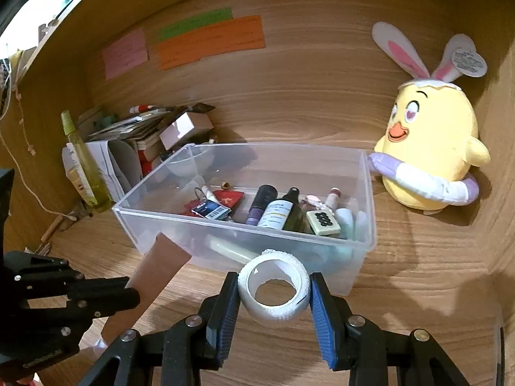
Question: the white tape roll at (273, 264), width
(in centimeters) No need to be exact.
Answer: 4 centimeters.

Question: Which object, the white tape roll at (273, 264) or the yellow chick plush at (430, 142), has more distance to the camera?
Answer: The yellow chick plush.

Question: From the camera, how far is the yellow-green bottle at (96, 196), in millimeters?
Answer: 329 millimeters.

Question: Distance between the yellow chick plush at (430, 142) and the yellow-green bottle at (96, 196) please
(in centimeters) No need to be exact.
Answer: 54 centimeters.

